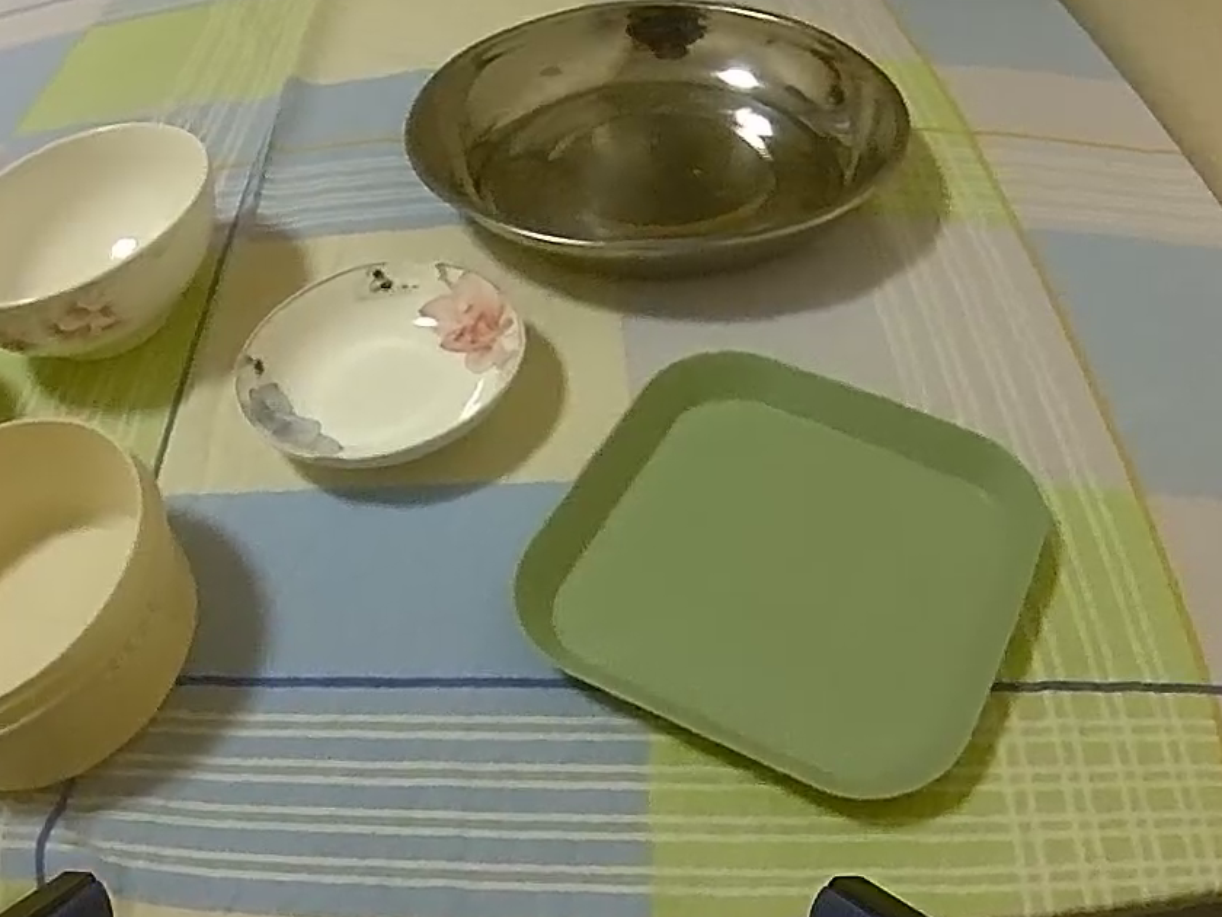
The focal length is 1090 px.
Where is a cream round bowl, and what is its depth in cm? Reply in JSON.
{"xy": [13, 609], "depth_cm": 35.9}
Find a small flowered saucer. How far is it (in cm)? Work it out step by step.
Position in the image: (380, 364)
Edges: (255, 429), (506, 298)
Apparent span = √((506 - 255)² + (429 - 298)²) = 283 px
True span ≈ 10.2 cm
Distance from the camera = focal length × true span / apparent span = 1090 × 10.2 / 283 = 39.3 cm
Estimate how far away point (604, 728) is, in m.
0.303
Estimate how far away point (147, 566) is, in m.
0.307
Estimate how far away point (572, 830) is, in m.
0.287
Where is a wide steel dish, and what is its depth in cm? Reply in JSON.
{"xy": [659, 136], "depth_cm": 45.4}
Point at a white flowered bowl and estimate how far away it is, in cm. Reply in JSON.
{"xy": [76, 237], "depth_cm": 44.2}
